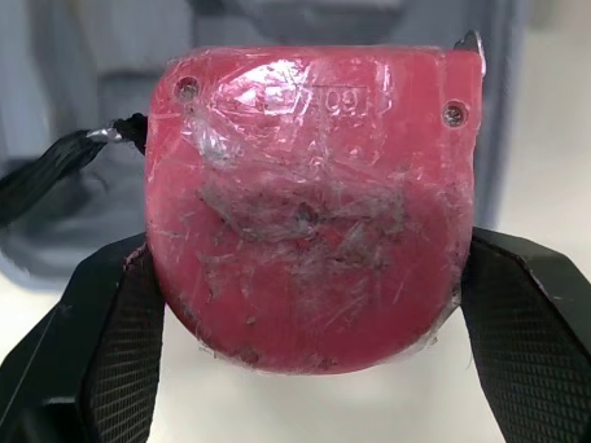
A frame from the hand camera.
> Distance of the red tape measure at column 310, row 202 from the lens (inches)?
Estimated at 3.3 inches.
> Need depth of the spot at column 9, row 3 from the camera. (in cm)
The spot at column 9, row 3 sits about 10.4 centimetres away.
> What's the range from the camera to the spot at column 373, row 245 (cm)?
Roughly 8.4 centimetres.
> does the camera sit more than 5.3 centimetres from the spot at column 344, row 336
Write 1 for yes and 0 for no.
1
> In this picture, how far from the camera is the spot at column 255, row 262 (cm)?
8.5 centimetres.
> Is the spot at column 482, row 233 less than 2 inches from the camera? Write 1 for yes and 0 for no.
0
